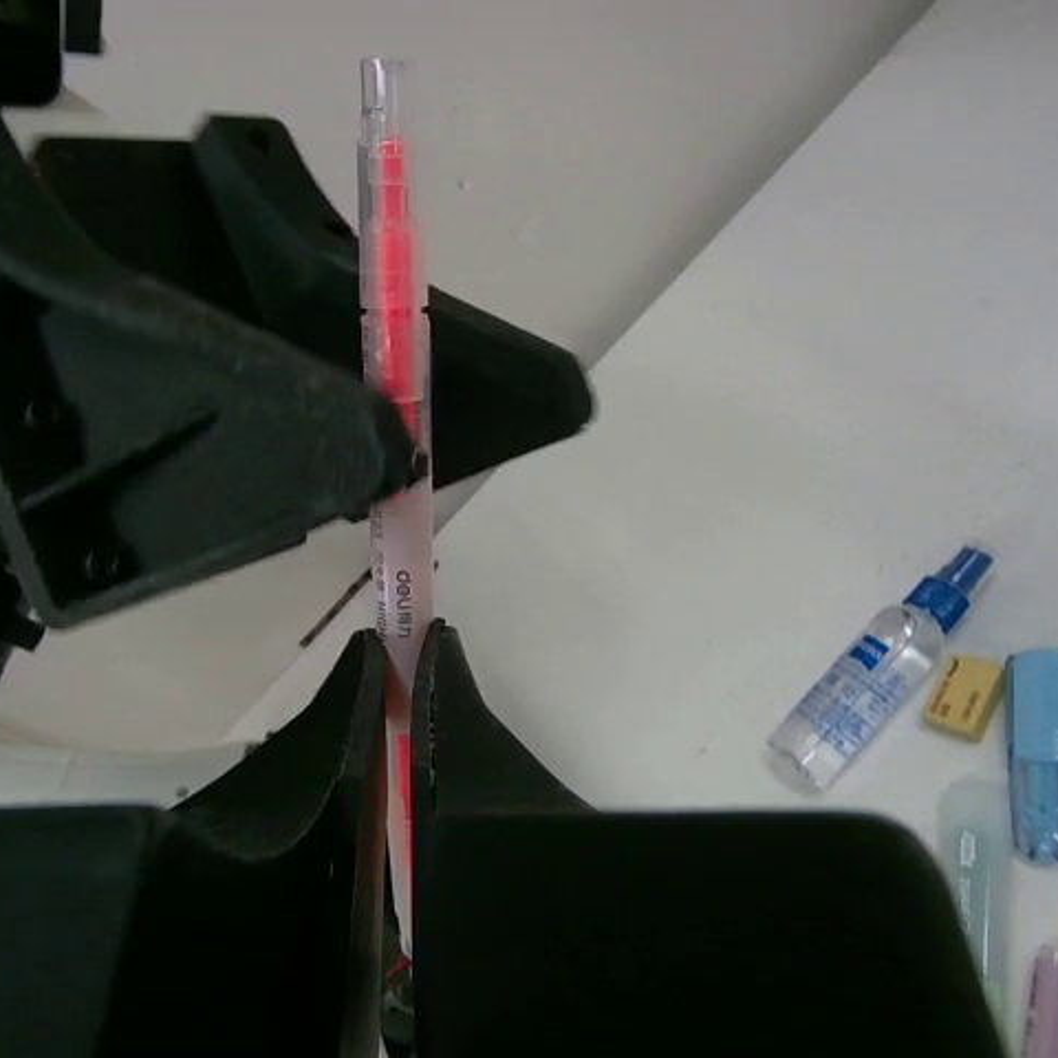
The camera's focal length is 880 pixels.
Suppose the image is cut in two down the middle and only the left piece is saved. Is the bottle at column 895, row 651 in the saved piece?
no

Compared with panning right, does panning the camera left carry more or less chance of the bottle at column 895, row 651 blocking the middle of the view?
less

